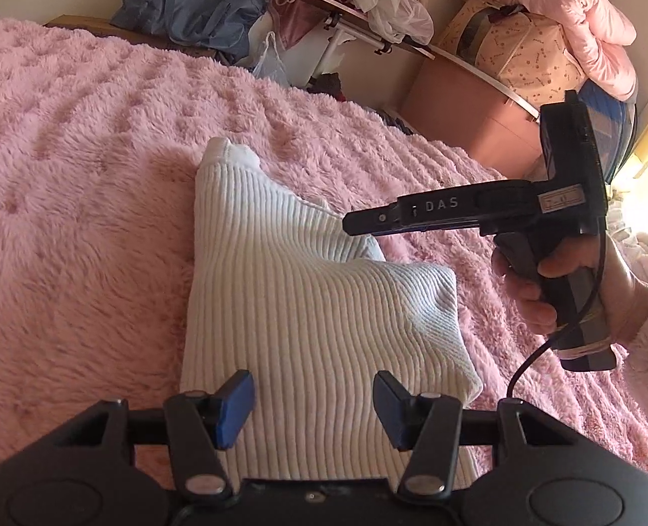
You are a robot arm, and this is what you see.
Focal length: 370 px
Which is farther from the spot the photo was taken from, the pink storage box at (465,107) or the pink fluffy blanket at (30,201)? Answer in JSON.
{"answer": "pink storage box"}
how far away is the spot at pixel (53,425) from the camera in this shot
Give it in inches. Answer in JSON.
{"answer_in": 5.2}
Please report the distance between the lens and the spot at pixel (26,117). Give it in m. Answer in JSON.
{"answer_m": 0.271}
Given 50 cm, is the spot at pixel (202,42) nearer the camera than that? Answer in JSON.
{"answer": false}
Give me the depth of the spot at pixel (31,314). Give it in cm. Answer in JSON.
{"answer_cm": 16.4}
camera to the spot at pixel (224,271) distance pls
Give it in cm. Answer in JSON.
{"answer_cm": 19.8}
